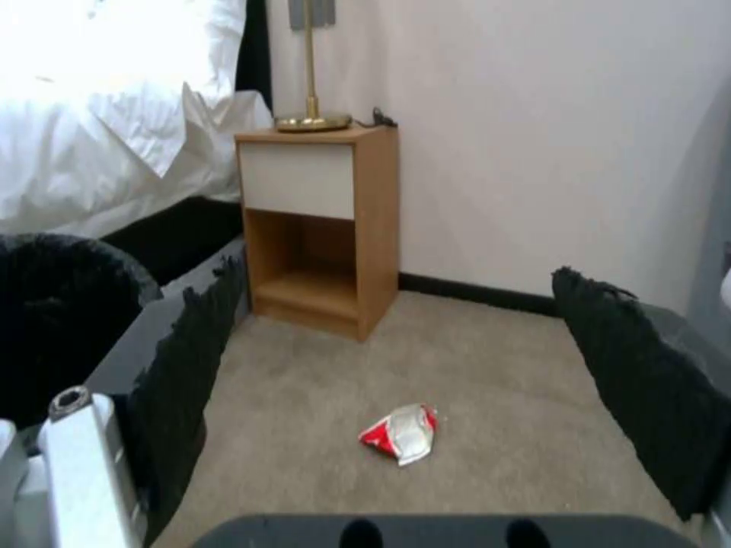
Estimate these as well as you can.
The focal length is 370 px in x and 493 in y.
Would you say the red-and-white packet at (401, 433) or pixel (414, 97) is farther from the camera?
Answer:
pixel (414, 97)
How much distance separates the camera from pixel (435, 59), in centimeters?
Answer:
roughly 112.2 centimeters
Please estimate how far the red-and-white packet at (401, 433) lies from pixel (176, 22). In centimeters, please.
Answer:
roughly 111.8 centimeters
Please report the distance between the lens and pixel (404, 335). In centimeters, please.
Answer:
roughly 109.0 centimeters
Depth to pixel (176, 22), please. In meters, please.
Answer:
roughly 1.127 meters
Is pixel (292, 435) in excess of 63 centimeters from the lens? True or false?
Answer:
true
